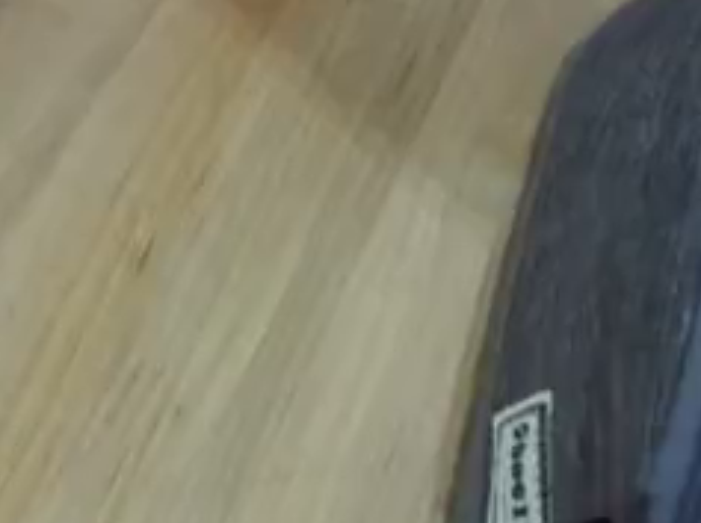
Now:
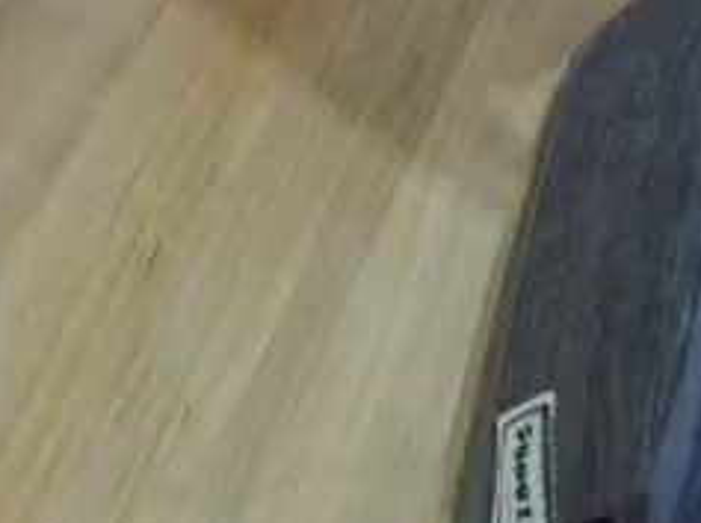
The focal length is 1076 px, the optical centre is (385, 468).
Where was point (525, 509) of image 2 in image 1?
[521, 509]
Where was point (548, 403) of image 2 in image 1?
[545, 402]
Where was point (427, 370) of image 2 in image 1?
[420, 370]
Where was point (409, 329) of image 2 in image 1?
[402, 328]
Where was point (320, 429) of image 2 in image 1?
[313, 428]
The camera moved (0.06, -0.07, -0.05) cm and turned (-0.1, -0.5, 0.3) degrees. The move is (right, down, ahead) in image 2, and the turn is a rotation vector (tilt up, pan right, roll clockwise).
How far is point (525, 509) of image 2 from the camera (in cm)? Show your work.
Same point in image 1: (521, 509)
Lens distortion: small
Without the rotation = (521, 509) rotated by (0.1, 0.5, -0.3) degrees = (531, 506)
Parallax in x = 531 - 525 = 6 px, too small to triangulate
Estimated depth ≈ 22.5 cm
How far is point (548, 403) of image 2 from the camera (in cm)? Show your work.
Same point in image 1: (545, 402)
Lens distortion: small
Without the rotation = (545, 402) rotated by (0.1, 0.5, -0.3) degrees = (554, 399)
Parallax in x = 554 - 548 = 6 px, too small to triangulate
Estimated depth ≈ 22.7 cm
